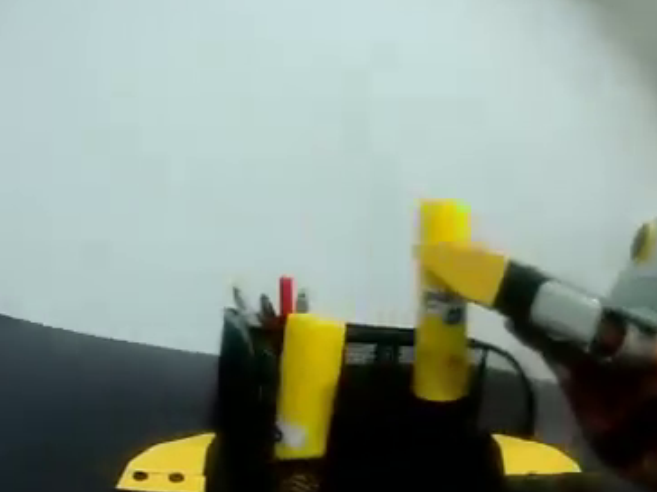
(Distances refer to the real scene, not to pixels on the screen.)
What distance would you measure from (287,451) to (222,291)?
42.2cm

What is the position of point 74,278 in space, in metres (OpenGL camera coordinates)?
(-0.377, -0.041, -0.480)

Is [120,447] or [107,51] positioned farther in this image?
[107,51]

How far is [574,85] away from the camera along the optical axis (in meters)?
1.00

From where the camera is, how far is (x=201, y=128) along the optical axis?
0.57 meters

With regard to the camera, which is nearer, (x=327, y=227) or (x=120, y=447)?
(x=120, y=447)

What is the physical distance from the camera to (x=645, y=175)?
1.21 m

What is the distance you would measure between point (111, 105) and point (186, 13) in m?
0.21

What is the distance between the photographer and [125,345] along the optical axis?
19.45 inches

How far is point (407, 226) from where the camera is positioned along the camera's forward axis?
2.352ft

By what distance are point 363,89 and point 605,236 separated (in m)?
0.93

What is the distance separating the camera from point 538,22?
958 millimetres

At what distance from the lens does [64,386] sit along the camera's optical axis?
280 millimetres

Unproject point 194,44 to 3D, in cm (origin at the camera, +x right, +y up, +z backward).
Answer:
(-23.1, 34.5, -56.2)

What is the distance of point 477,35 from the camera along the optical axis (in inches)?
32.72

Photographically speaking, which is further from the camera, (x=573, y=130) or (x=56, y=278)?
(x=573, y=130)

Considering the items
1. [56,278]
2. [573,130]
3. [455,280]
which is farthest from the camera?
[573,130]

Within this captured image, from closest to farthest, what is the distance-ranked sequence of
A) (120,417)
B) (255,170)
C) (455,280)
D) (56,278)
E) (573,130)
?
(455,280) → (120,417) → (56,278) → (255,170) → (573,130)

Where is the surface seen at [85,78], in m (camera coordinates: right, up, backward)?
(-0.392, 0.276, -0.486)

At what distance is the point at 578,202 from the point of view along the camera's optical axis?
953 millimetres

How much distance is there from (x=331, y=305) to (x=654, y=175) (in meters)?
1.65

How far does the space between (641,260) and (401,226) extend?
0.55 metres

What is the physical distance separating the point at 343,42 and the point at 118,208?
1.665 ft
